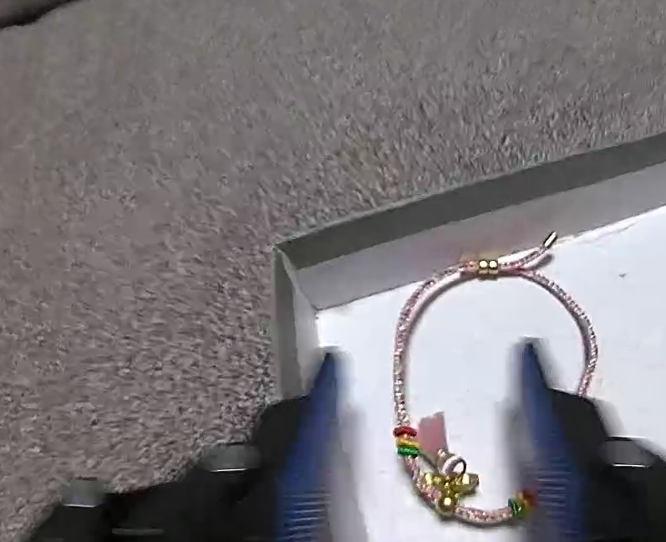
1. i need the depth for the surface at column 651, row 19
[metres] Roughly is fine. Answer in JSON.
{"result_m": 0.24}
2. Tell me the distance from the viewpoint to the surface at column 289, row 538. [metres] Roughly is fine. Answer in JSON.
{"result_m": 0.07}
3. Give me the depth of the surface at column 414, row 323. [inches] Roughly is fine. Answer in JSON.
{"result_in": 6}
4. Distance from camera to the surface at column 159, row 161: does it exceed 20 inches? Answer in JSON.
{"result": false}
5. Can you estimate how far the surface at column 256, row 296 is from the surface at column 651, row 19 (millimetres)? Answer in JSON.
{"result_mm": 279}
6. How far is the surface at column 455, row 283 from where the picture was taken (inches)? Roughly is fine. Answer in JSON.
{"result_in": 7}
